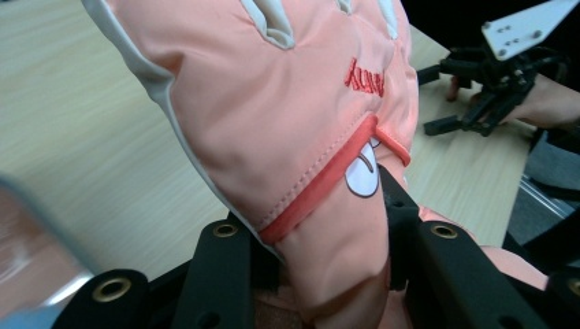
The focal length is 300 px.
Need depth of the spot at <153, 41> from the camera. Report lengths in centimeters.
about 6.6 cm

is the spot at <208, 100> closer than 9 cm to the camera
yes

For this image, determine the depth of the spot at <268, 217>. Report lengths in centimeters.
about 7.0 cm

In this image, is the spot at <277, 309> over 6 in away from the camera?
no

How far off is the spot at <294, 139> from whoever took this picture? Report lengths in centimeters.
about 7.2 cm

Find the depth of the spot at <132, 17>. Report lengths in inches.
about 2.6 in

